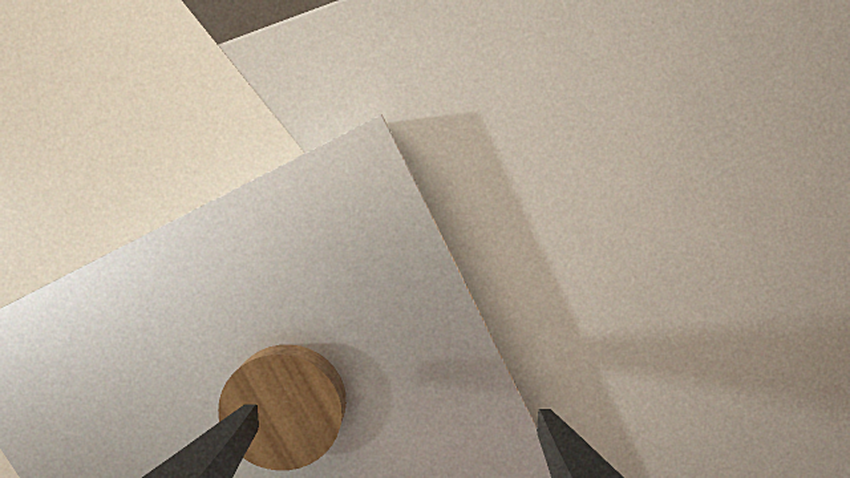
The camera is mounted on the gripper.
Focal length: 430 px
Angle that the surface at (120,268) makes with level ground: 0 deg
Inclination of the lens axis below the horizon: 83 deg
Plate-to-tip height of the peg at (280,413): 1 cm
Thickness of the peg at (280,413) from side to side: 5 cm
